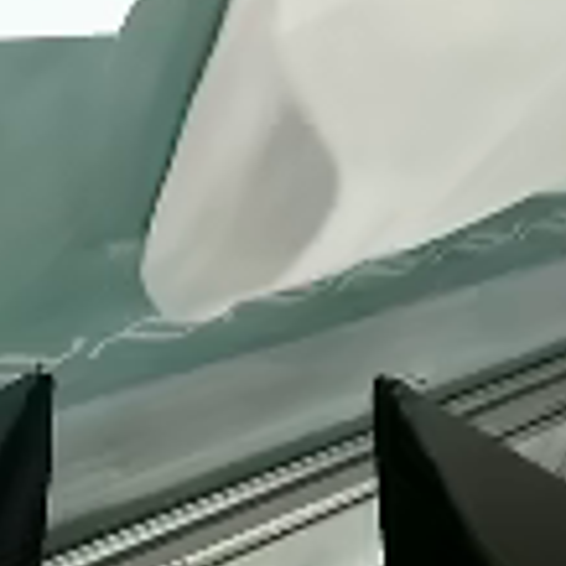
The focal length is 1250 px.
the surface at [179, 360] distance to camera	273 millimeters
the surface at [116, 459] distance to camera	285 millimeters
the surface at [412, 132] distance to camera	265 millimeters
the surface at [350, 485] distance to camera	355 millimeters
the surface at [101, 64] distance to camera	194 millimeters
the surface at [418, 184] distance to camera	282 millimeters
